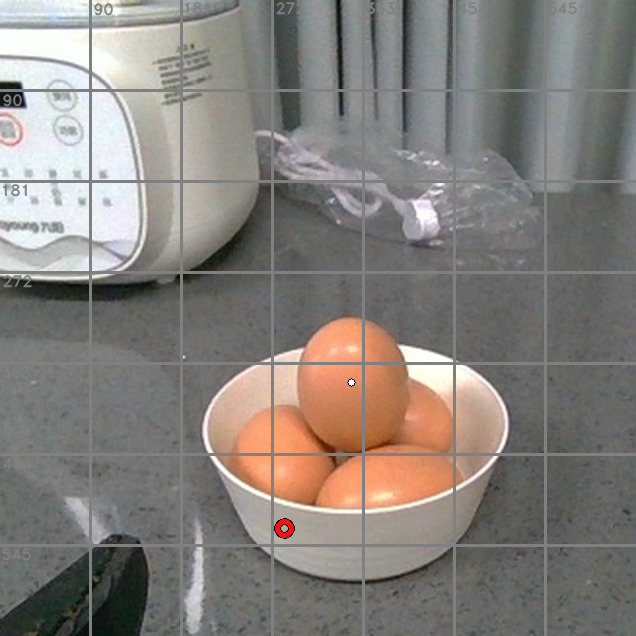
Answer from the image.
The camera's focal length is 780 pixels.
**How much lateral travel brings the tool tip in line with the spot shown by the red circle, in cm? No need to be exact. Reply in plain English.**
Maybe 4 cm left.

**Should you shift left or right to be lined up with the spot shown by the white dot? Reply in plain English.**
Pretty sure it's left.

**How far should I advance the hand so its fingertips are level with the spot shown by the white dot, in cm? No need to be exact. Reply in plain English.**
Close to 17 cm.

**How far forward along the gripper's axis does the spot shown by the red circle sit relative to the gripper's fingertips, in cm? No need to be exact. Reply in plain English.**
Approx. 13 cm.

